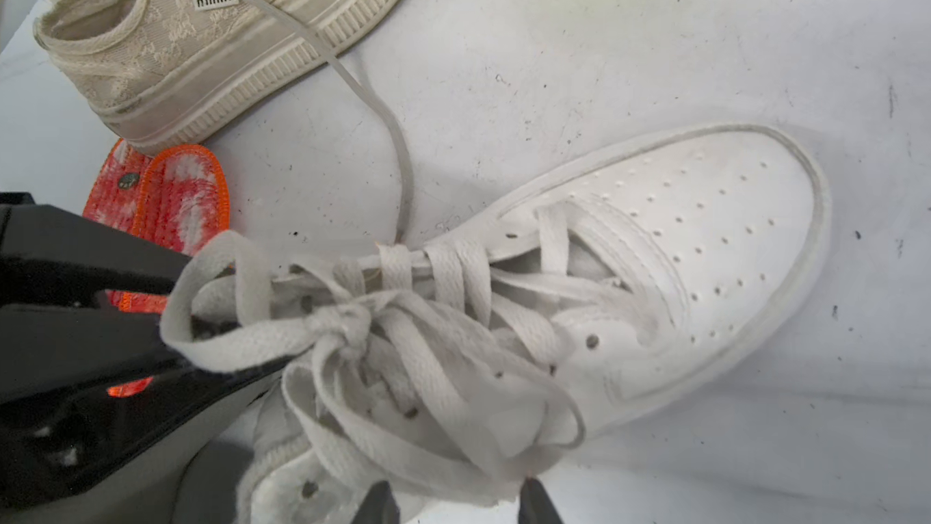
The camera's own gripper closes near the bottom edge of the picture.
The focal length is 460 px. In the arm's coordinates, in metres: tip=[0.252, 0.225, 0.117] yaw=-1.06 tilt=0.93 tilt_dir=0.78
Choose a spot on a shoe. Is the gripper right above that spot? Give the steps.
Shoe: pixel (702, 232)
Going straight down, the gripper lands at: (539, 488)
Gap right in the image ≈ 0.066 m
Gap up in the image ≈ 0.072 m
Image right, in the arm's axes = (cos(yaw), sin(yaw)) = (cos(-1.06), sin(-1.06)) = (0.489, -0.872)
Image up, in the arm's axes = (-sin(yaw), cos(yaw)) = (0.872, 0.489)
Move = gap right × image right + gap up × image up = 0.066 × (0.489, -0.872) + 0.072 × (0.872, 0.489) = (0.095, -0.022) m
Target = tip + move = (0.252, 0.225) + (0.095, -0.022) = (0.347, 0.203) m
Distance to move = √(0.095² + (-0.022)²) = 0.098 m
Lined up (within 0.02 m)? 0.098 ≥ 0.02, so no
